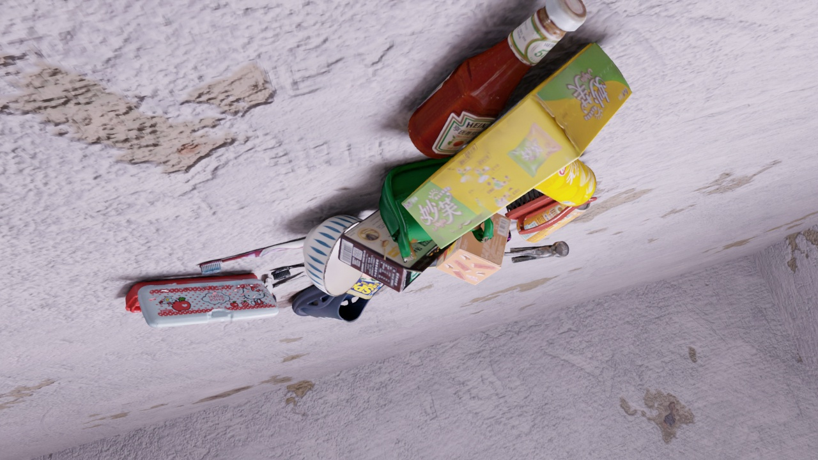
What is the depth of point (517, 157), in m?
0.572
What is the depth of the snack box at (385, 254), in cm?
78.8
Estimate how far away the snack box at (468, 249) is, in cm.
96.5
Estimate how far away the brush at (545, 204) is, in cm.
94.7
